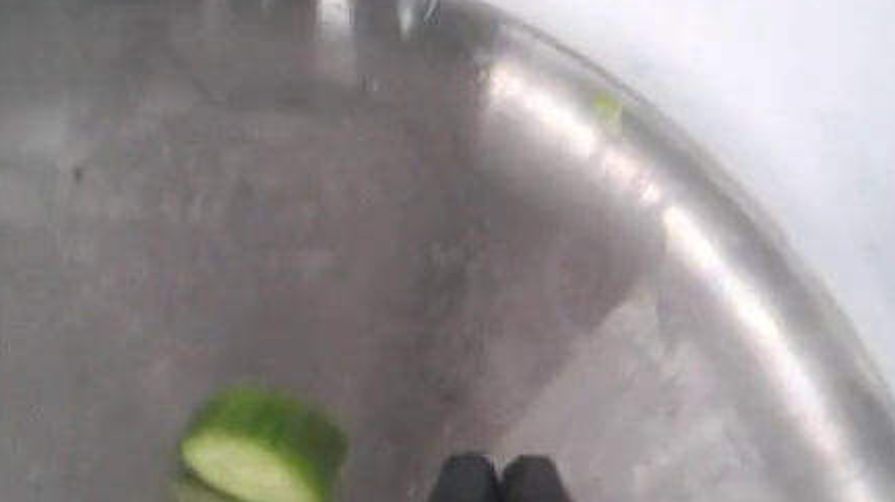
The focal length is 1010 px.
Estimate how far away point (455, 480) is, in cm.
10.7
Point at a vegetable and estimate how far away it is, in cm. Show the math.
Position in the image: (257, 445)
Opposite edges: (194, 416), (333, 480)
Span in pixels = sqrt((333 - 194)^2 + (480 - 416)^2) = 153 px
Physical span: about 2.4 cm
Distance = focal length * physical span / span in pixels = 1010 * 2.4 / 153 = 15.8 cm
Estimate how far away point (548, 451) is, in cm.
20.4
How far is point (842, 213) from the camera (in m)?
0.266
